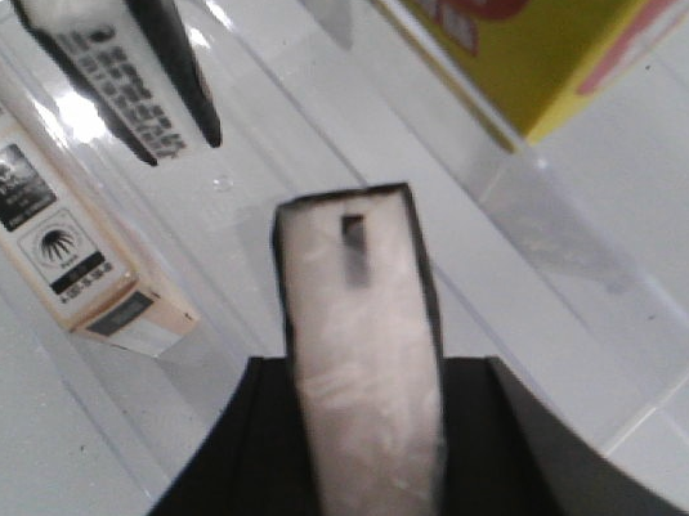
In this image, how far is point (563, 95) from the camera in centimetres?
9.6

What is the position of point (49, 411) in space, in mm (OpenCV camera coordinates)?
(-111, 58, 247)

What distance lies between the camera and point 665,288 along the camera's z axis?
0.874 ft

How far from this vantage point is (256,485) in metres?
0.09

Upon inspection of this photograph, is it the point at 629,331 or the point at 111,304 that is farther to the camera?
the point at 629,331

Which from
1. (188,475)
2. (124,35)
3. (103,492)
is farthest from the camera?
(103,492)

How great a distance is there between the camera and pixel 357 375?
8.8cm

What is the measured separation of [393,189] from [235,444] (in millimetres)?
43

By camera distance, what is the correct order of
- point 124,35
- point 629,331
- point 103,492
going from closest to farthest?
point 124,35
point 103,492
point 629,331

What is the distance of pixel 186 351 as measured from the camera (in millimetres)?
252

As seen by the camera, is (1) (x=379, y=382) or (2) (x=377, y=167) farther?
(2) (x=377, y=167)

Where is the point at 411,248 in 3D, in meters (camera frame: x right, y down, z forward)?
(0.010, -0.001, 0.090)

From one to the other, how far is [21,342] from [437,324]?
0.21 meters

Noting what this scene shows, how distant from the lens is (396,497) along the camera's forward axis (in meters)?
0.09

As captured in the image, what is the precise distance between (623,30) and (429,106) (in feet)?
0.20

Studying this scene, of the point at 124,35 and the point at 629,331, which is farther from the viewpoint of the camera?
the point at 629,331

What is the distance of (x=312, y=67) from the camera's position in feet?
0.93

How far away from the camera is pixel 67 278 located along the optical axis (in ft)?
0.56

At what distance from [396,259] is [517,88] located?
0.04 m

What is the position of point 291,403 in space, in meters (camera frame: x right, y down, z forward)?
(-0.008, 0.023, 0.100)

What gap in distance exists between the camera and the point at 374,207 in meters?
0.09

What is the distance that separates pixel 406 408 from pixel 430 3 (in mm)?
66

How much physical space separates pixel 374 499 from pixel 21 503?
20.4 centimetres
